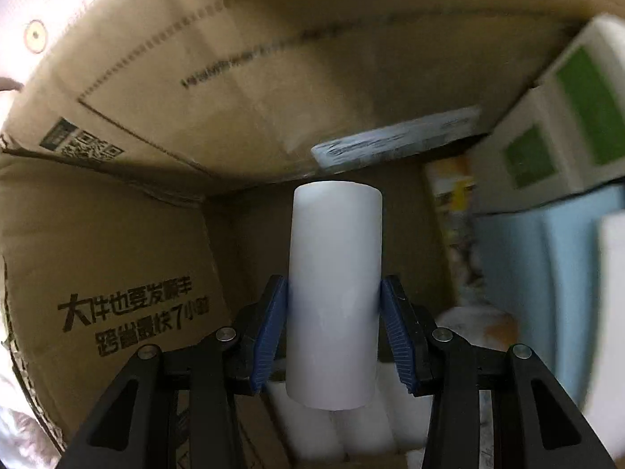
**Grasp planning: width of the white paper roll at column 334, row 254?
a: 3.8 cm
b: 2.5 cm**
a: 3.8 cm

**how far away is the white paper roll at column 334, row 254 from the camera in this shot
a: 10.7 cm
b: 6.4 cm**
a: 10.7 cm

